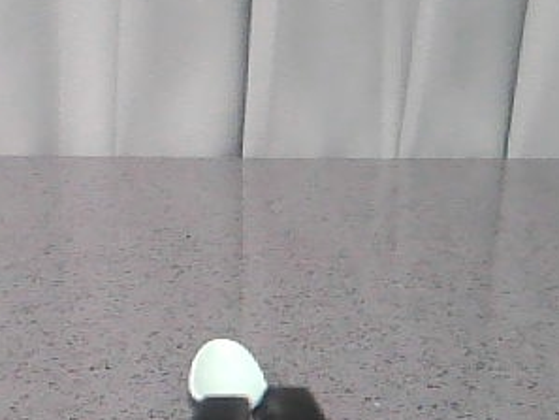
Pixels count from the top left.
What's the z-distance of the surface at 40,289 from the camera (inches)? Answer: 19.6 in.
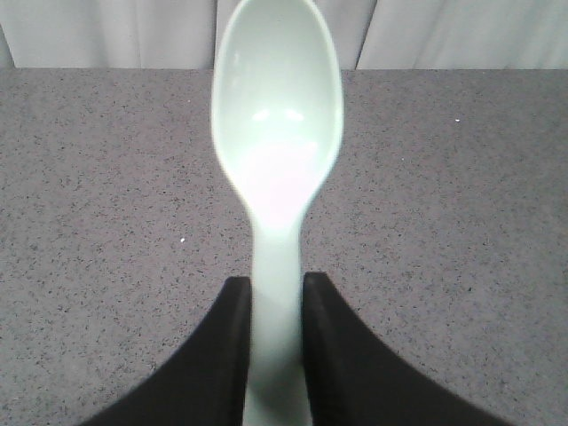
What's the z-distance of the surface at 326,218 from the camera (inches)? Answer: 20.0 in.
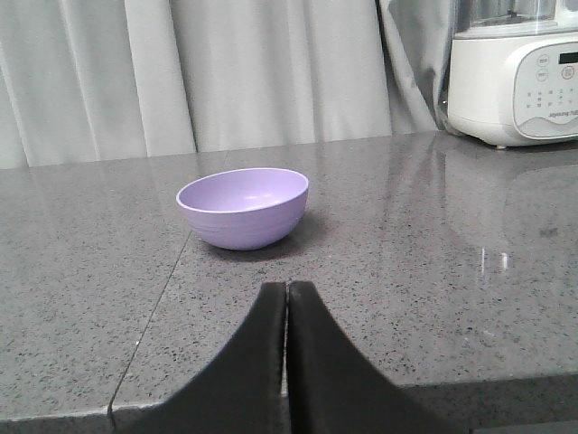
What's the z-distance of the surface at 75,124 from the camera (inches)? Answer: 34.0 in.
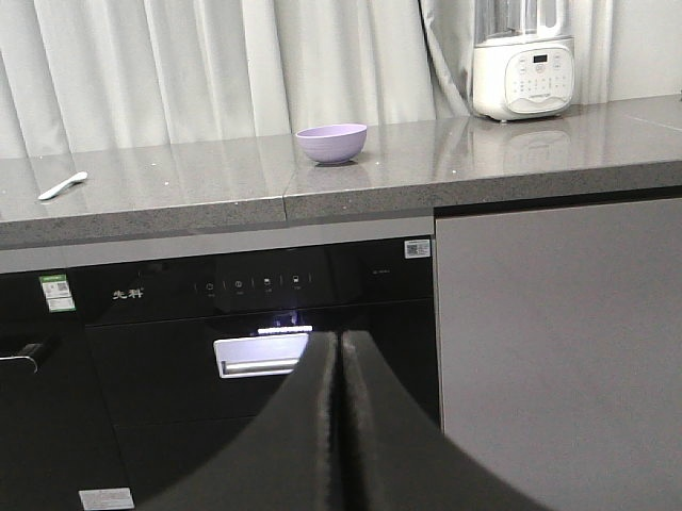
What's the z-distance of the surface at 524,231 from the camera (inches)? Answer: 32.0 in.
